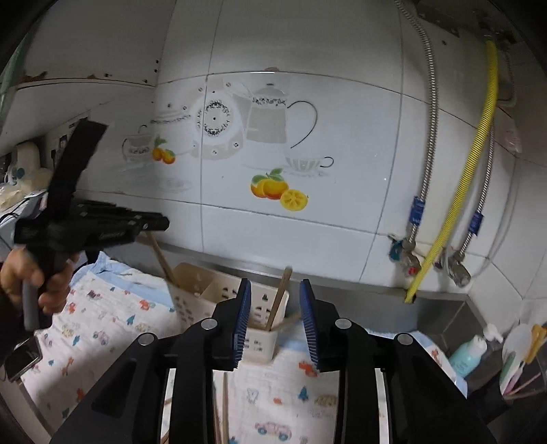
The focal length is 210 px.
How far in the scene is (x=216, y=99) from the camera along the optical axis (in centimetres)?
30.3

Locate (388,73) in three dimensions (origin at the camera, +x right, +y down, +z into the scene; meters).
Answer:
(0.186, -0.256, 0.227)

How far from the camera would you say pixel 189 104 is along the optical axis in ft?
1.03

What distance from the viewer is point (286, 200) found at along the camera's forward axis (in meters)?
0.36

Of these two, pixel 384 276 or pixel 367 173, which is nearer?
pixel 367 173

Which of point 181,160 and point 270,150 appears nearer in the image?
point 270,150

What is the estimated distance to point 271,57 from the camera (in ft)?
0.84

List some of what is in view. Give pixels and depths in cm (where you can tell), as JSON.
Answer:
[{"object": "blue soap bottle", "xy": [468, 352]}, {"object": "yellow hose", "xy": [476, 153]}, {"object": "standing chopstick", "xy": [280, 293]}, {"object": "cream slotted utensil holder", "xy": [202, 293]}, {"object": "leaning chopstick", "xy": [161, 256]}, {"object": "cloth", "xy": [103, 324], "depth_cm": 31.7}]

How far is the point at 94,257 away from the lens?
1.629ft

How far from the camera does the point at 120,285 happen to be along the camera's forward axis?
438 mm

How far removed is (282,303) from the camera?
306 mm

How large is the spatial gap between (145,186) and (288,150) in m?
0.33

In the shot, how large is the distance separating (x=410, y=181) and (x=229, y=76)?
35.7cm

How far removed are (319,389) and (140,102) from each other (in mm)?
662

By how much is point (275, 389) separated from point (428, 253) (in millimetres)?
373

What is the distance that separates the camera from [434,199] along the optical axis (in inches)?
11.37

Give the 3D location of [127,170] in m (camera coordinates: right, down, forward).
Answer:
(-0.348, -0.147, 0.398)

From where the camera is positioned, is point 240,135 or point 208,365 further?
point 240,135
